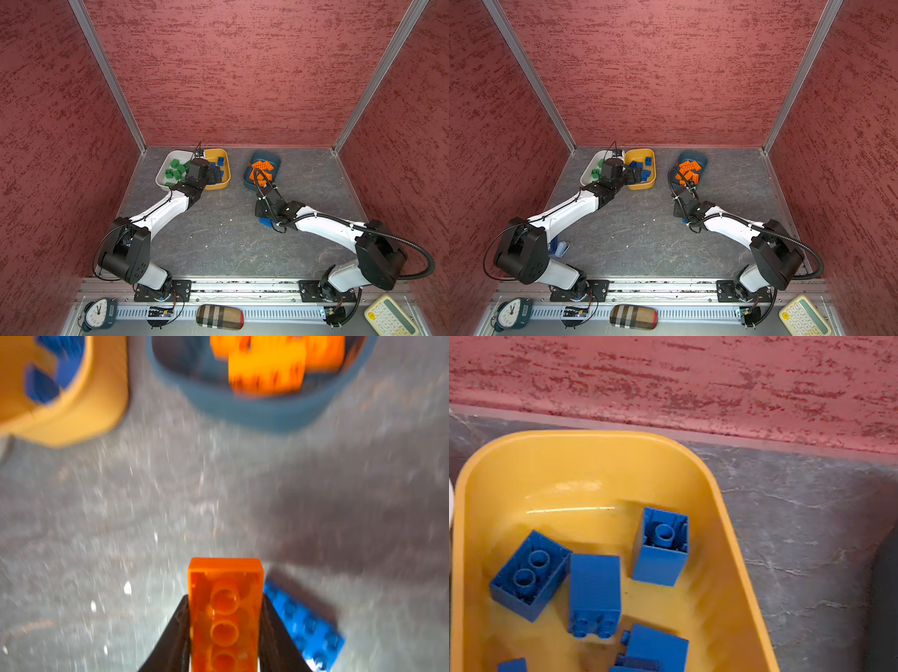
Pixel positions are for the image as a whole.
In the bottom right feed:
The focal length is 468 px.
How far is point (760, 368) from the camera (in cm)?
40.5
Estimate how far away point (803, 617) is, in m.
0.350
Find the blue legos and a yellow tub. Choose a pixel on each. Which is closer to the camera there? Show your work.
Blue legos: pixel (594, 595), depth ≈ 28.6 cm
Yellow tub: pixel (583, 442), depth ≈ 31.6 cm
Compare the depths: 28.6 < 31.6
Closer: blue legos
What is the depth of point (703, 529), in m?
0.319
